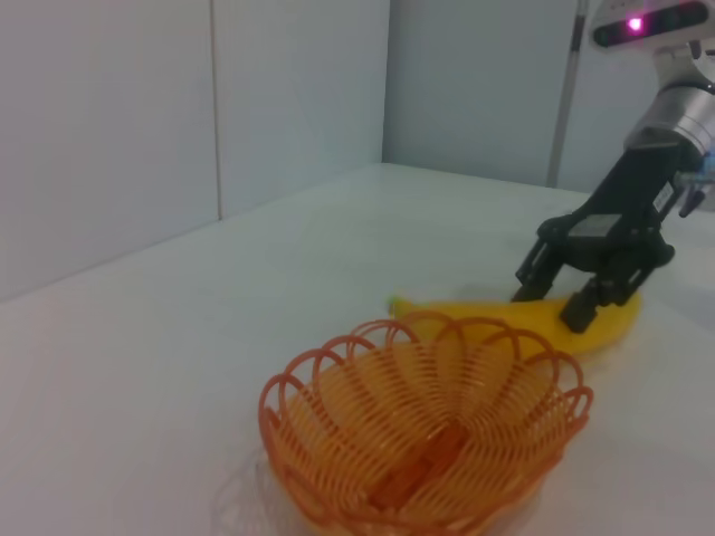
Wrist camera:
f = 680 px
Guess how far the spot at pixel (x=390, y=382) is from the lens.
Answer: Approximately 0.357 metres
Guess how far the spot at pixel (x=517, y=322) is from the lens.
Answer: Approximately 0.422 metres
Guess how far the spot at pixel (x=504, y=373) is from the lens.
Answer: Approximately 0.367 metres
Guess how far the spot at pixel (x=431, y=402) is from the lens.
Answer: Approximately 0.361 metres
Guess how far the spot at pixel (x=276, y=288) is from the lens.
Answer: Approximately 0.536 metres
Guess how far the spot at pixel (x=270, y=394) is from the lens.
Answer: Approximately 0.388 metres
